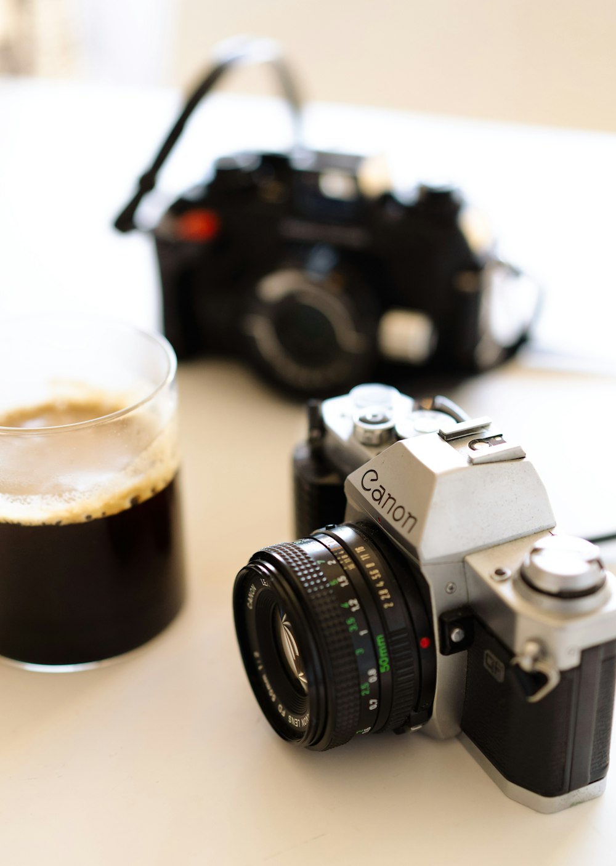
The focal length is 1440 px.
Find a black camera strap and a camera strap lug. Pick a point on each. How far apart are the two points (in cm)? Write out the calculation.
Black camera strap: at (204, 87), depth ≈ 62.0 cm
Camera strap lug: at (534, 667), depth ≈ 41.0 cm
Offset in the image plane ≈ 24.1 cm
Depth offset = 62.0 − 41.0 = 21.0 cm
Total distance = √(offset in the image plane² + depth offset²) = √(24.1² + 21.0²) = 32.0 cm
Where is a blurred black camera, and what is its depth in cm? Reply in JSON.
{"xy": [328, 268], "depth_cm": 61.6}
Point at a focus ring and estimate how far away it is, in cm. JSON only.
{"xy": [330, 644], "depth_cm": 42.6}
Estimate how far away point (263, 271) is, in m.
0.640
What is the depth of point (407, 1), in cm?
67.4
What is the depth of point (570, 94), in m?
0.606
